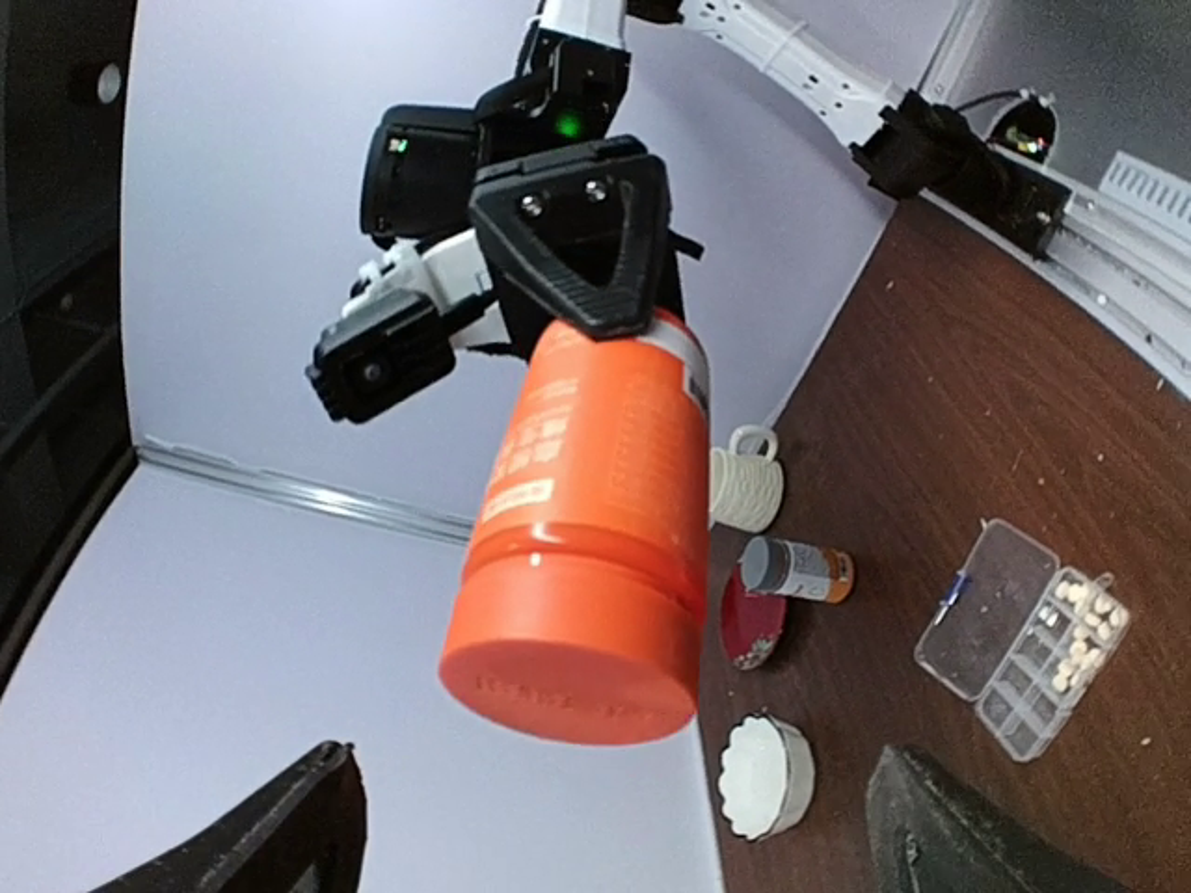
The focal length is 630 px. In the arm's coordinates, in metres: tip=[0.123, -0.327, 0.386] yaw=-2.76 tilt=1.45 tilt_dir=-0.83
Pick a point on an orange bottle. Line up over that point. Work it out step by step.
Orange bottle: pixel (577, 624)
Going straight down, the gripper lands: right of the picture
Error right in the picture ≈ 0.004 m
Error up in the picture ≈ 0.027 m
Picture right, in the arm's axes = (cos(yaw), sin(yaw)) = (cos(-2.76), sin(-2.76)) = (-0.928, -0.372)
Picture up, in the arm's axes = (-sin(yaw), cos(yaw)) = (0.372, -0.928)
Move = error right × picture right + error up × picture up = 0.004 × (-0.928, -0.372) + 0.027 × (0.372, -0.928) = (0.006, -0.027) m
Target = tip + move = (0.123, -0.327) + (0.006, -0.027) = (0.129, -0.354) m
Length of the move = √(0.006² + (-0.027)²) = 0.028 m
Lined up before moving (within 0.02 m)? 0.028 ≥ 0.02, so no
